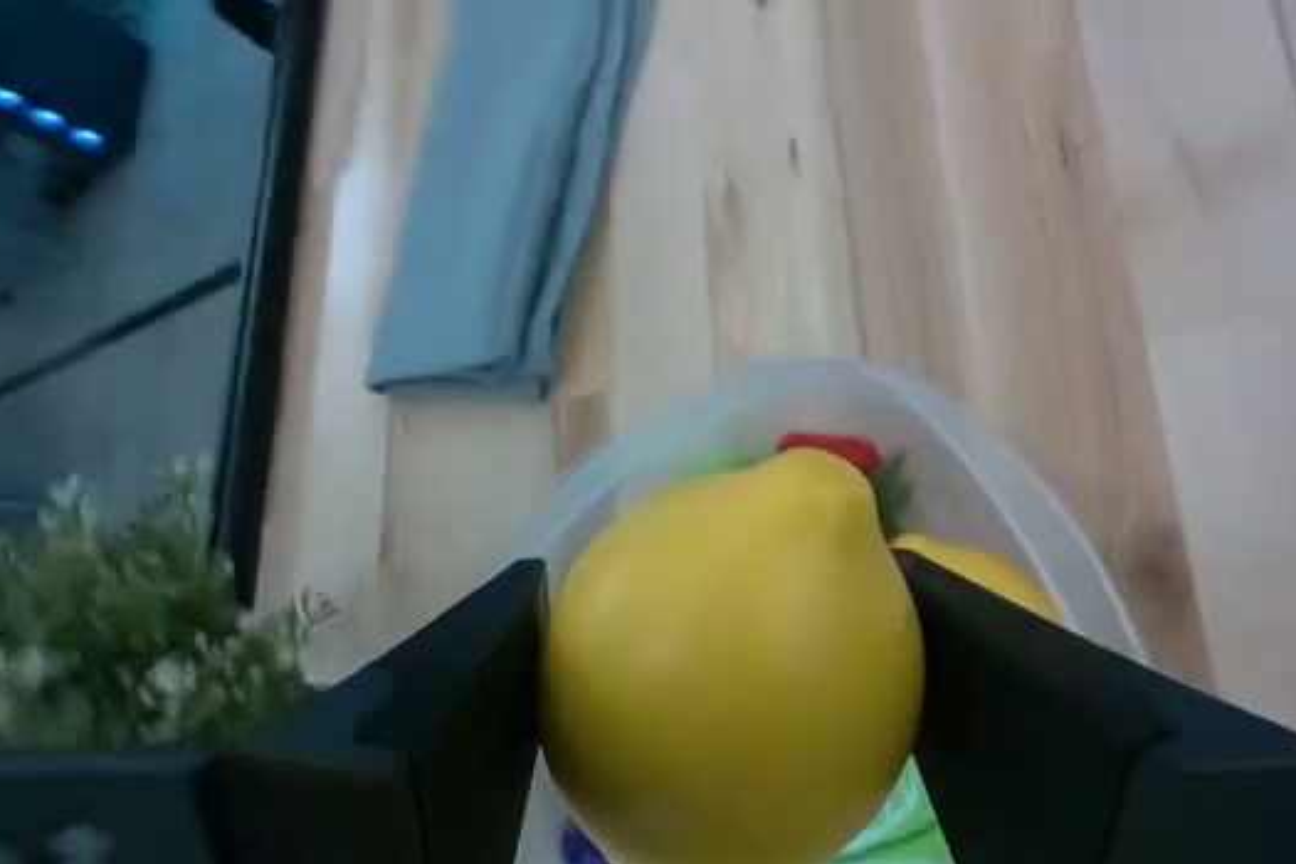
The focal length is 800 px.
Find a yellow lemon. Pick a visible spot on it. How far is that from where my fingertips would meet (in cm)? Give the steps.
Where the fingertips would meet: at (711, 591), depth ≈ 11.0 cm
Yellow lemon: at (736, 667), depth ≈ 7.7 cm
Forward = object depth - fingertip depth = 7.7 - 11.0 = -3.3 cm
Right of the fingertips ≈ -0.1 cm
Down from the fingertips ≈ 0.2 cm
Total distance = √(forward² + right² + down²) = √((-3.3)² + (-0.1)² + 0.2²) = 3.3 cm
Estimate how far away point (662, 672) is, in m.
0.079
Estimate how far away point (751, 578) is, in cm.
8.0
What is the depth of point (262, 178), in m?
0.480
